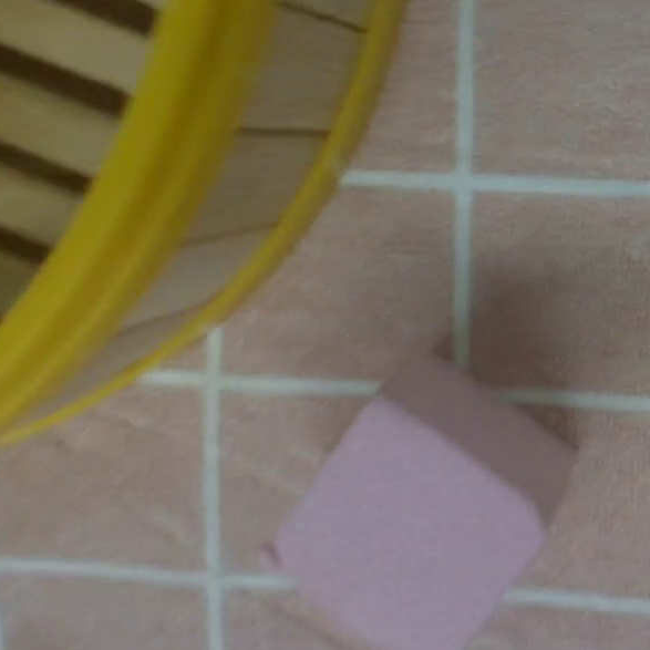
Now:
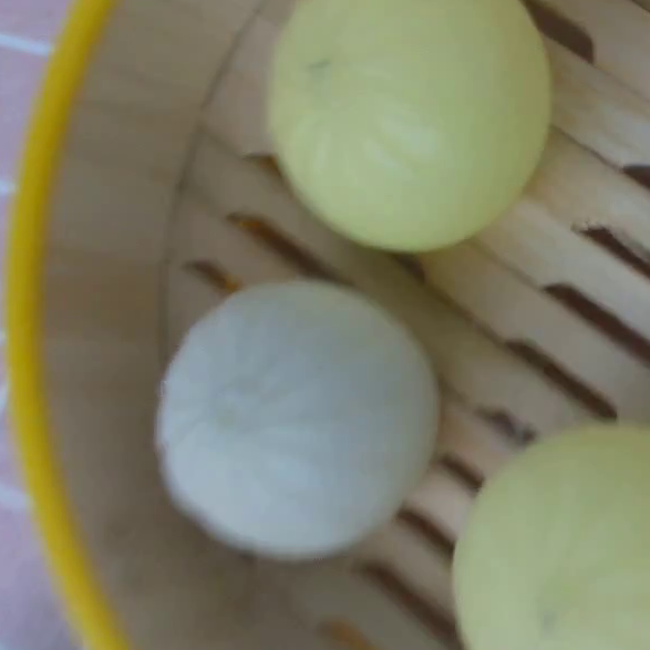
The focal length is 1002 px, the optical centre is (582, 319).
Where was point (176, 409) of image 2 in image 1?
out of view
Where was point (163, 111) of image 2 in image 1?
out of view
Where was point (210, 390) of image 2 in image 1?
out of view
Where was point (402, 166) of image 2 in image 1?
out of view
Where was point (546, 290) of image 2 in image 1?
out of view
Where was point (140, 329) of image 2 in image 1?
out of view
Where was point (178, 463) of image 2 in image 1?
out of view
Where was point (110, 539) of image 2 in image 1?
out of view
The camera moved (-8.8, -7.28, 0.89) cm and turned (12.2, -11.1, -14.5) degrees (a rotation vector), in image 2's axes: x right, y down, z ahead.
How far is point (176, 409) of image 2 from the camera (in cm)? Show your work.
Same point in image 1: out of view, so can't triangulate
Estimated depth: about 17.8 cm
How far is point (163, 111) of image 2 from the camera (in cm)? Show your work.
Same point in image 1: out of view, so can't triangulate
Estimated depth: about 19.3 cm
